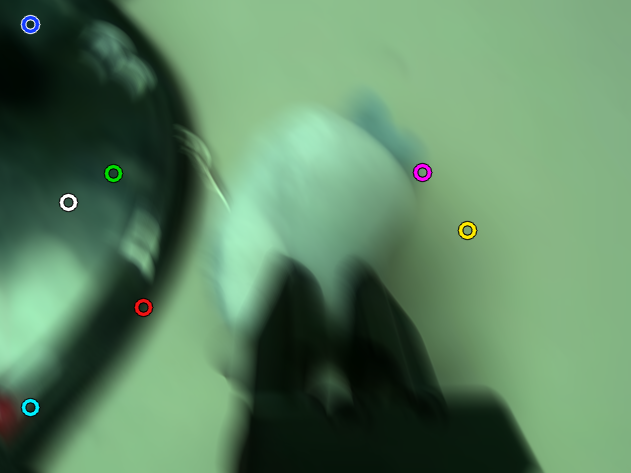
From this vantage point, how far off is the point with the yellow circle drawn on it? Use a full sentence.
The point with the yellow circle drawn on it has a depth from the camera of 19.9 cm.
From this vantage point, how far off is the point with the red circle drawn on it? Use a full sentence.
The estimated depth of the point with the red circle drawn on it from the camera is 17.7 cm.
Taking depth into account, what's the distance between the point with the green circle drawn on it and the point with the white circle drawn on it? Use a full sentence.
The distance separating the point with the green circle drawn on it and the point with the white circle drawn on it is roughly 2.3 cm.
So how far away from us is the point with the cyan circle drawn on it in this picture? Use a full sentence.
The camera sees the point with the cyan circle drawn on it at a depth of 16.2 cm.
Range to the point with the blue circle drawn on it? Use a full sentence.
The point with the blue circle drawn on it sits 18.0 cm from the camera.
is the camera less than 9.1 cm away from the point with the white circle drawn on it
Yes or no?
no
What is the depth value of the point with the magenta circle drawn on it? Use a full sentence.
The distance between the lens and the point with the magenta circle drawn on it is 19.8 cm.
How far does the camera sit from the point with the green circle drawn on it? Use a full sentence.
The camera is separated from the point with the green circle drawn on it by 17.9 cm.
